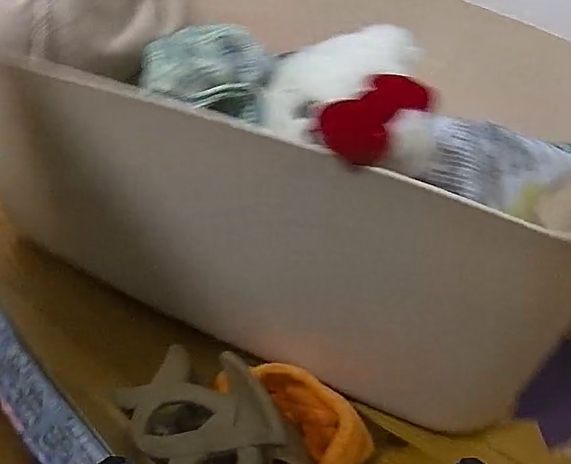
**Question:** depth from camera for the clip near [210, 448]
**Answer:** 20.2 centimetres

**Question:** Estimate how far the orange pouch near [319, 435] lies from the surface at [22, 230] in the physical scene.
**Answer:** 19.6 centimetres

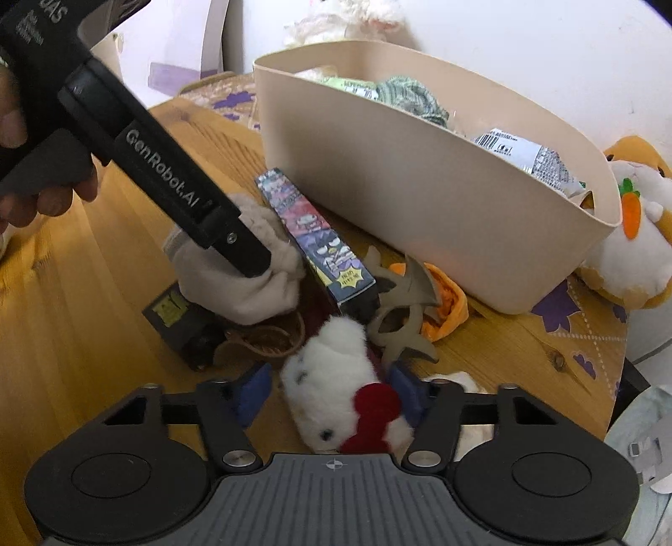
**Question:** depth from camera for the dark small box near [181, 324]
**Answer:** 18.2 centimetres

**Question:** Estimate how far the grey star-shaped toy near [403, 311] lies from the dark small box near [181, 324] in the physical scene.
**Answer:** 14.3 centimetres

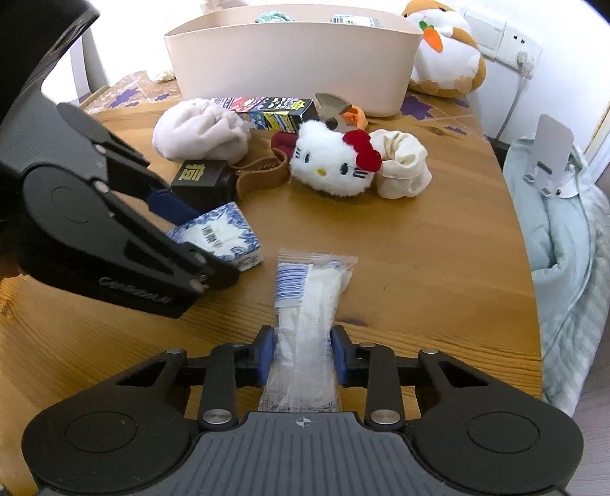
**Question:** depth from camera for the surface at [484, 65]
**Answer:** 29.3 centimetres

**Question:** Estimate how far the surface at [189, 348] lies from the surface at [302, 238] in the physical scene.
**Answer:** 12.3 centimetres

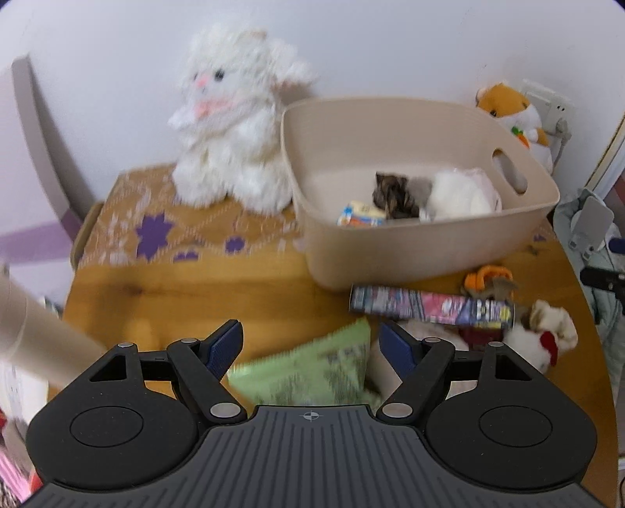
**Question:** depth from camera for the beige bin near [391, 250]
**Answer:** 25.4 centimetres

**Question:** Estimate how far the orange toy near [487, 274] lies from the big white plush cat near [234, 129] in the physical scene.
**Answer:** 34.5 centimetres

